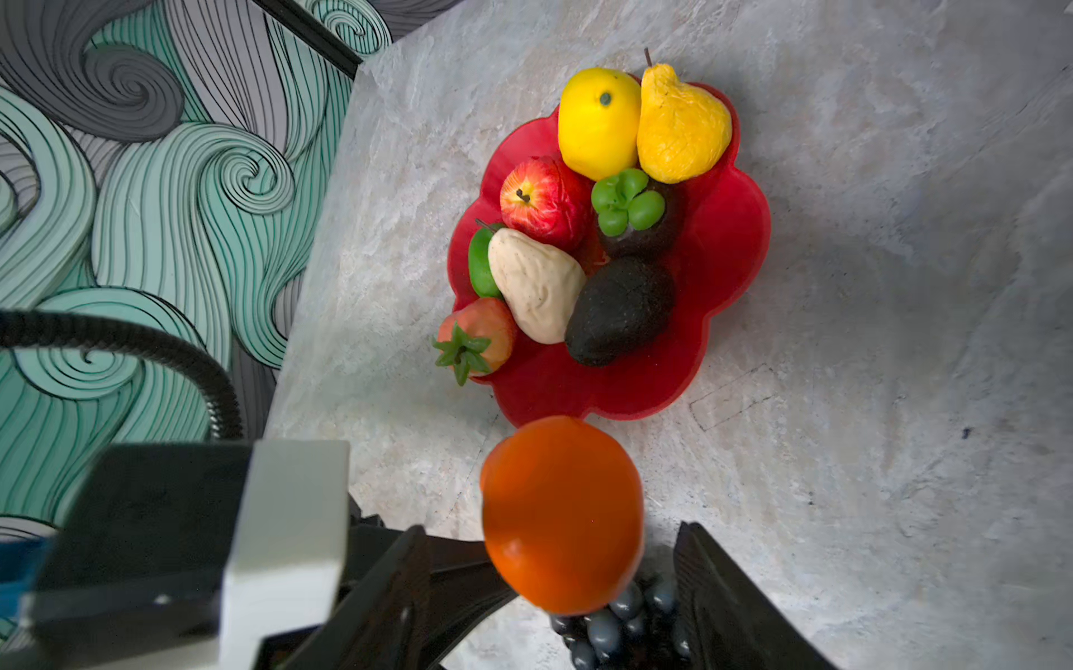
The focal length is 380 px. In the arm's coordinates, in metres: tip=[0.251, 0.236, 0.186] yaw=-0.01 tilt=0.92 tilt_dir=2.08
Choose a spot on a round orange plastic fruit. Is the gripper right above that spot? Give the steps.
Round orange plastic fruit: pixel (534, 506)
Where the gripper would land: (704, 488)
Error right in the picture ≈ -0.005 m
Error up in the picture ≈ 0.008 m (as if seen from straight overhead; perspective puts the point's pixel below the landing spot)
Picture right, in the arm's axes = (cos(yaw), sin(yaw)) = (cos(-0.01), sin(-0.01)) = (1.000, -0.010)
Picture up, in the arm's axes = (-sin(yaw), cos(yaw)) = (0.010, 1.000)
Move = error right × picture right + error up × picture up = -0.005 × (1.000, -0.010) + 0.008 × (0.010, 1.000) = (-0.005, 0.008) m
New position = tip + move = (0.251, 0.236) + (-0.005, 0.008) = (0.246, 0.244) m
Length of the move = √((-0.005)² + 0.008²) = 0.009 m
Lined up (within 0.02 m)? 0.009 < 0.02, so yes
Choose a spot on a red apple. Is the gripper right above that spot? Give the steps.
Red apple: pixel (545, 201)
Where the gripper would land: (704, 488)
Error right in the picture ≈ -0.074 m
Error up in the picture ≈ 0.185 m
Picture right, in the arm's axes = (cos(yaw), sin(yaw)) = (cos(-0.01), sin(-0.01)) = (1.000, -0.010)
Picture up, in the arm's axes = (-sin(yaw), cos(yaw)) = (0.010, 1.000)
Move = error right × picture right + error up × picture up = -0.074 × (1.000, -0.010) + 0.185 × (0.010, 1.000) = (-0.072, 0.186) m
New position = tip + move = (0.251, 0.236) + (-0.072, 0.186) = (0.179, 0.422) m
Length of the move = √((-0.072)² + 0.186²) = 0.199 m
Lined up (within 0.02 m)? 0.199 ≥ 0.02, so no
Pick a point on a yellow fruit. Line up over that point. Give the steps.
Yellow fruit: pixel (601, 94)
Where the gripper would land: (704, 488)
Error right in the picture ≈ -0.013 m
Error up in the picture ≈ 0.216 m
Picture right, in the arm's axes = (cos(yaw), sin(yaw)) = (cos(-0.01), sin(-0.01)) = (1.000, -0.010)
Picture up, in the arm's axes = (-sin(yaw), cos(yaw)) = (0.010, 1.000)
Move = error right × picture right + error up × picture up = -0.013 × (1.000, -0.010) + 0.216 × (0.010, 1.000) = (-0.011, 0.216) m
New position = tip + move = (0.251, 0.236) + (-0.011, 0.216) = (0.240, 0.452) m
Length of the move = √((-0.011)² + 0.216²) = 0.216 m
Already lined up (within 0.02 m)? 0.216 ≥ 0.02, so no
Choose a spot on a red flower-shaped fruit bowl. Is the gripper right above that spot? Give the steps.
Red flower-shaped fruit bowl: pixel (542, 384)
Where the gripper would land: (704, 488)
Error right in the picture ≈ -0.102 m
Error up in the picture ≈ 0.066 m
Picture right, in the arm's axes = (cos(yaw), sin(yaw)) = (cos(-0.01), sin(-0.01)) = (1.000, -0.010)
Picture up, in the arm's axes = (-sin(yaw), cos(yaw)) = (0.010, 1.000)
Move = error right × picture right + error up × picture up = -0.102 × (1.000, -0.010) + 0.066 × (0.010, 1.000) = (-0.101, 0.067) m
New position = tip + move = (0.251, 0.236) + (-0.101, 0.067) = (0.150, 0.303) m
Length of the move = √((-0.101)² + 0.067²) = 0.121 m
Lined up (within 0.02 m)? 0.121 ≥ 0.02, so no
